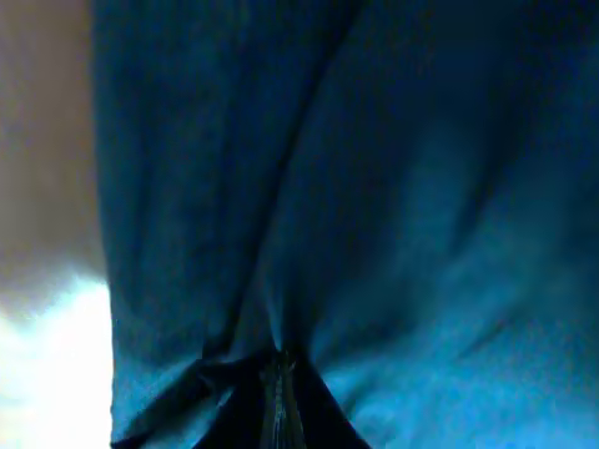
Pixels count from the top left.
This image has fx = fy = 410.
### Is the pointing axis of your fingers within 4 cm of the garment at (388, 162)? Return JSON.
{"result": false}

